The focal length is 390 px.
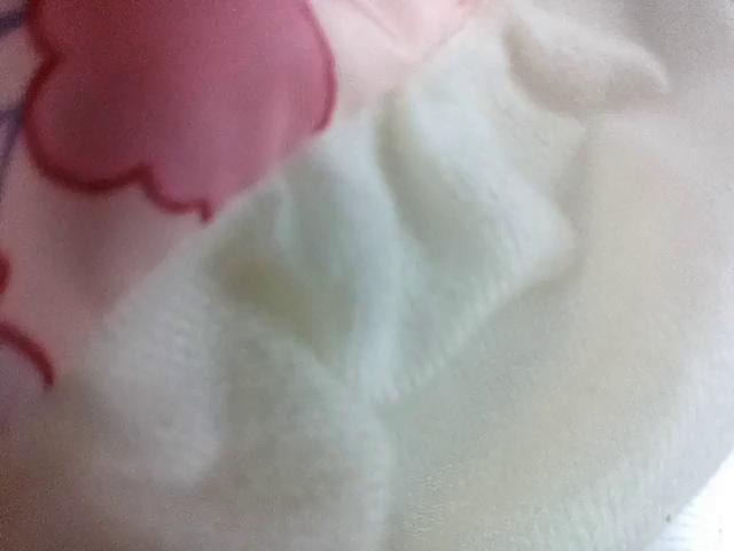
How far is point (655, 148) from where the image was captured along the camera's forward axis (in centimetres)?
17.3
